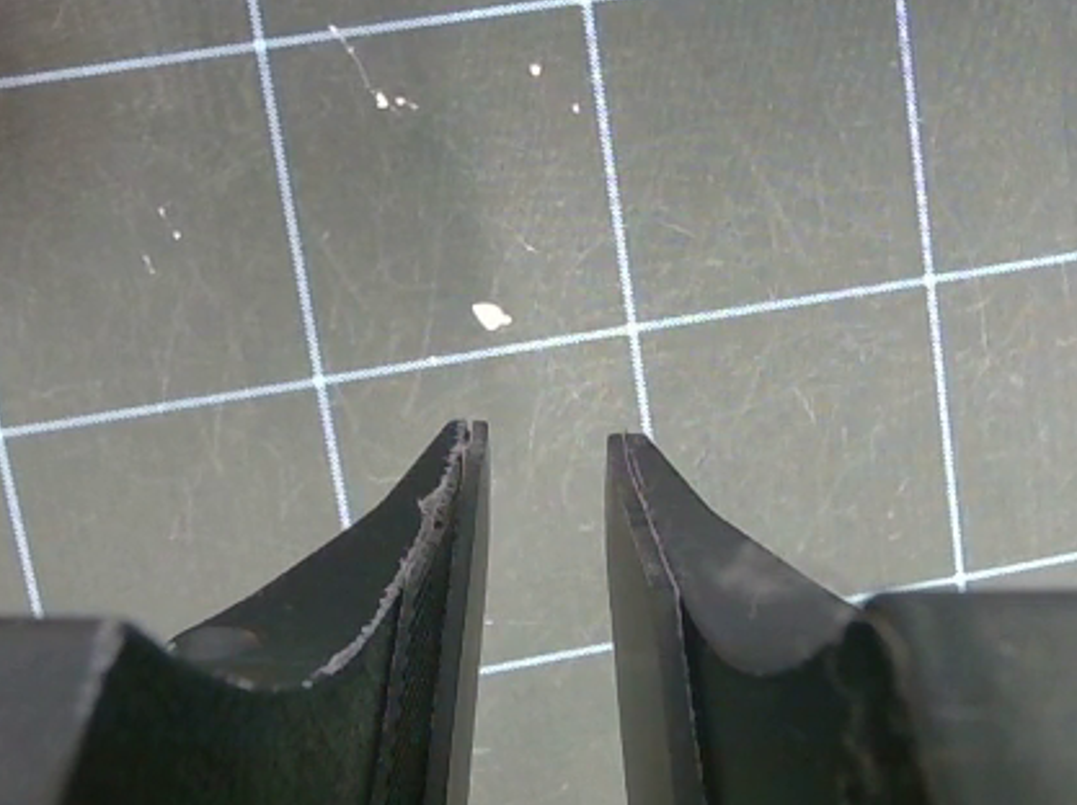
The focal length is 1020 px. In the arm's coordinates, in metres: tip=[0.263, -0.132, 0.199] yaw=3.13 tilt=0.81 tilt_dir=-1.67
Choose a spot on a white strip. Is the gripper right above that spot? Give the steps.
White strip: at (339, 483)
Spot straight below the gripper: (500, 335)
Error right in the picture ≈ -0.053 m
Error up in the picture ≈ -0.049 m
Picture right, in the arm's axes = (cos(yaw), sin(yaw)) = (cos(3.13), sin(3.13)) = (-1.000, 0.012)
Picture up, in the arm's axes = (-sin(yaw), cos(yaw)) = (-0.012, -1.000)
Move = error right * picture right + error up * picture up = -0.053 * (-1.000, 0.012) + (-0.049) * (-0.012, -1.000) = (0.054, 0.048) m
Target = tip + move = (0.263, -0.132) + (0.054, 0.048) = (0.317, -0.084) m
Length of the move = sqrt(0.054^2 + 0.048^2) = 0.072 m
Lined up (within 0.02 m)? 0.072 >= 0.02, so no
